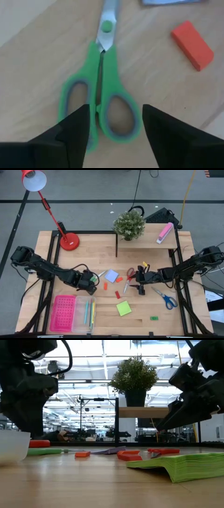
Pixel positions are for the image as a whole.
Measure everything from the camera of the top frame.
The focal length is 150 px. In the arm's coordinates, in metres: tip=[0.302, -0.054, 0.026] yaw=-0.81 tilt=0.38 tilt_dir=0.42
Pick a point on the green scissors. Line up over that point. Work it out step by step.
Green scissors: pixel (110, 80)
Where the gripper would land: (110, 107)
Error right in the image ~ -0.001 m
Error up in the image ~ 0.024 m
Image right, in the arm's axes = (cos(yaw), sin(yaw)) = (cos(-0.81), sin(-0.81)) = (0.689, -0.724)
Image up, in the arm's axes = (-sin(yaw), cos(yaw)) = (0.724, 0.689)
Move = error right * image right + error up * image up = -0.001 * (0.689, -0.724) + 0.024 * (0.724, 0.689) = (0.017, 0.017) m
New position = tip + move = (0.302, -0.054) + (0.017, 0.017) = (0.319, -0.037) m
Distance to move = sqrt(0.017**2 + 0.017**2) = 0.024 m
Lined up before the move (within 0.02 m)? 0.024 >= 0.02, so no
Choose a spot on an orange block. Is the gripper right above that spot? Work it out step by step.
Orange block: pixel (192, 45)
Where the gripper would land: (110, 107)
Error right in the image ~ 0.079 m
Error up in the image ~ 0.059 m
Image right, in the arm's axes = (cos(yaw), sin(yaw)) = (cos(-0.81), sin(-0.81)) = (0.689, -0.724)
Image up, in the arm's axes = (-sin(yaw), cos(yaw)) = (0.724, 0.689)
Move = error right * image right + error up * image up = 0.079 * (0.689, -0.724) + 0.059 * (0.724, 0.689) = (0.097, -0.017) m
New position = tip + move = (0.302, -0.054) + (0.097, -0.017) = (0.399, -0.071) m
Distance to move = sqrt(0.097**2 + (-0.017)**2) = 0.098 m
Lined up (within 0.02 m)? 0.098 >= 0.02, so no
